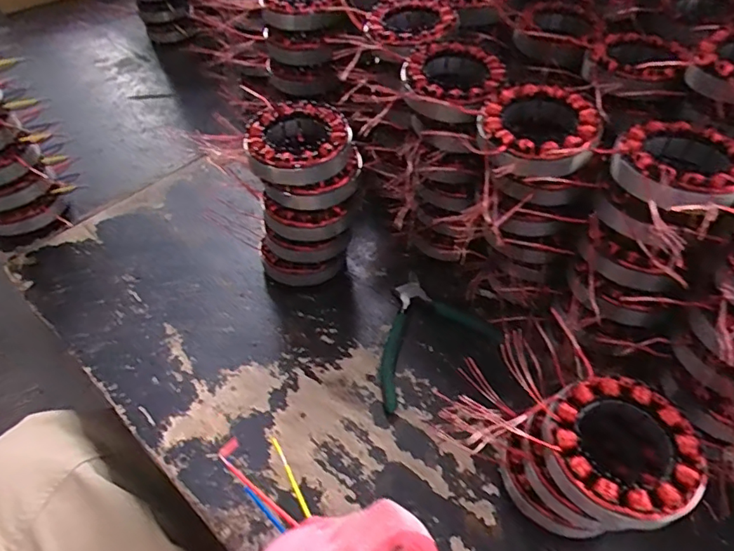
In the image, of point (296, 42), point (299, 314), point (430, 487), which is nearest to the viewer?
point (430, 487)

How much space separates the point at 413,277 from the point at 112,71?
0.69 metres

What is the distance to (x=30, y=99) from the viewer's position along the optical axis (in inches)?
21.31

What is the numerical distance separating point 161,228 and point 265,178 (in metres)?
0.21

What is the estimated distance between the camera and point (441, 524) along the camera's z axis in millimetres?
360

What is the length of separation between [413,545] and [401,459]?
5.67 inches

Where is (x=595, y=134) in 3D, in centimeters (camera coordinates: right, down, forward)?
(16.6, -10.2, 36.8)

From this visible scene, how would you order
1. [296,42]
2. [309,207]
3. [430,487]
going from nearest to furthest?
[430,487]
[309,207]
[296,42]

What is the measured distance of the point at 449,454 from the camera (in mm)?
397

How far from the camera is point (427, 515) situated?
1.197 ft

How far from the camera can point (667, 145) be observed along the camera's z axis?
36.9 cm

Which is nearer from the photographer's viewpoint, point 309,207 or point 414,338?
point 309,207

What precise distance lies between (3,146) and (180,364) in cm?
30.4

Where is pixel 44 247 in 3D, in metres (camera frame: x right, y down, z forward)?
(-0.365, -0.032, 0.575)

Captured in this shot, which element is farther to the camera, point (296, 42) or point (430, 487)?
point (296, 42)

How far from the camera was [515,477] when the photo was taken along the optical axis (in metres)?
0.36

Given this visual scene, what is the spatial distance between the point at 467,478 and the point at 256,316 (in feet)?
0.80

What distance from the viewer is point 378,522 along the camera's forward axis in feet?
0.81

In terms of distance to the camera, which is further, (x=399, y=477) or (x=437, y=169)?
(x=437, y=169)

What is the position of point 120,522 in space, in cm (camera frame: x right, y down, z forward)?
(-20.5, 20.5, 42.1)

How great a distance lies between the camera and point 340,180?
433mm

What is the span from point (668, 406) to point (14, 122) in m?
0.65

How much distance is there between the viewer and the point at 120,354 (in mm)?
467
